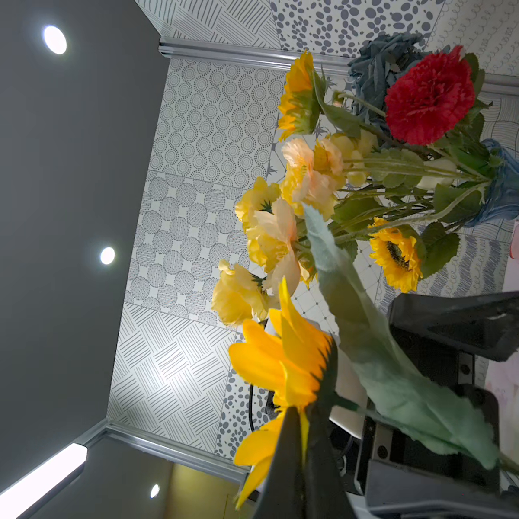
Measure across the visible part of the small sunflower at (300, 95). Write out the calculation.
Actual size ≈ 3.6 cm
Opposite edges: (282, 95), (315, 96)
Size in pixels = √((315 − 282)² + (96 − 95)²) = 33 px
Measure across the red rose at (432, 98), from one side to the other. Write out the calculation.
Actual size ≈ 6.0 cm
Opposite edges: (410, 69), (454, 126)
Size in pixels = √((454 − 410)² + (126 − 69)²) = 72 px
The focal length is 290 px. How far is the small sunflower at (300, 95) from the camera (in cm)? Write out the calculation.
Distance from the camera = focal length × actual size ÷ size in pixels = 290 × 3.6 ÷ 33 = 31.6 cm
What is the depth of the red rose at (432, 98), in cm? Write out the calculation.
Distance from the camera = focal length × actual size ÷ size in pixels = 290 × 6.0 ÷ 72 = 24.2 cm
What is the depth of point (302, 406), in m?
0.092
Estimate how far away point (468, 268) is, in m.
0.703
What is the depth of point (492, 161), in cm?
30.4
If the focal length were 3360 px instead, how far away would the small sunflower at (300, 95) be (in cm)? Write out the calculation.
Distance from the camera = focal length × actual size ÷ size in pixels = 3360 × 3.6 ÷ 33 = 366.5 cm
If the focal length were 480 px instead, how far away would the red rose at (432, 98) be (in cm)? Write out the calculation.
Distance from the camera = focal length × actual size ÷ size in pixels = 480 × 6.0 ÷ 72 = 40.0 cm
